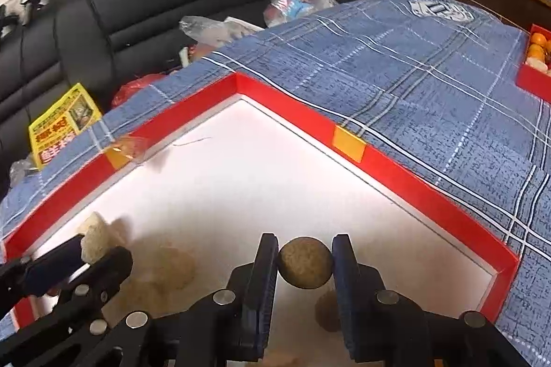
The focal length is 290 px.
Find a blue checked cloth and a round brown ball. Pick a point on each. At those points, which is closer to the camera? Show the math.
Blue checked cloth: at (470, 104), depth: about 25.0 cm
Round brown ball: at (305, 262), depth: about 10.2 cm
Depths: 10.2 < 25.0
Closer to the camera: round brown ball
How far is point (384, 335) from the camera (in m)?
0.066
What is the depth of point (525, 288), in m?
0.139
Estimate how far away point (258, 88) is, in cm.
22.9
